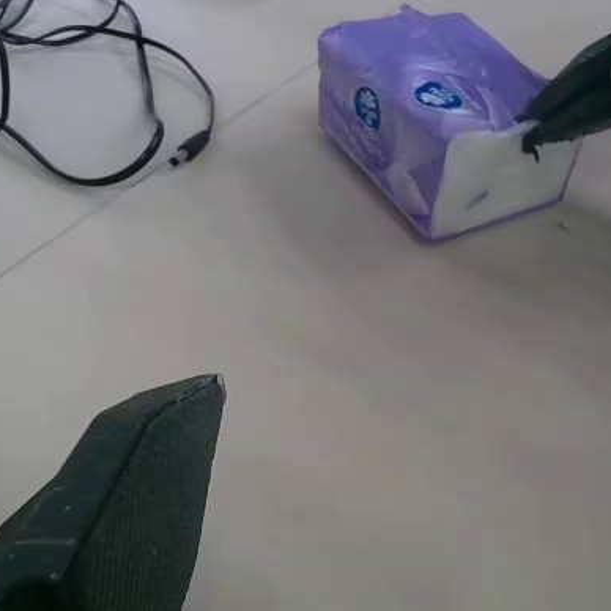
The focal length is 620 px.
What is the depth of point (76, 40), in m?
0.392
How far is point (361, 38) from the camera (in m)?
0.311
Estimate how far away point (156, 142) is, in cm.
34.0
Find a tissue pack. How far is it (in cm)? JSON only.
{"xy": [424, 96], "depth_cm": 28.3}
